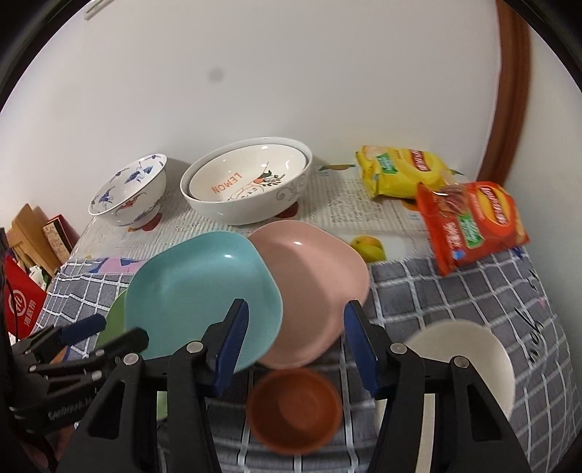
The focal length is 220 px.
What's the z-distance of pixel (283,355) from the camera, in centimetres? 17.0
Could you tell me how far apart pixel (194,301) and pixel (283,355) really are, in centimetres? 9.8
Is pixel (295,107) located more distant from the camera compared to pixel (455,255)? Yes
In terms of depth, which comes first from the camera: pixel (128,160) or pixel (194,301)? pixel (194,301)
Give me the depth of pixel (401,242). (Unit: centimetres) 25.8
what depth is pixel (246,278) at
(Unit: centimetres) 19.6
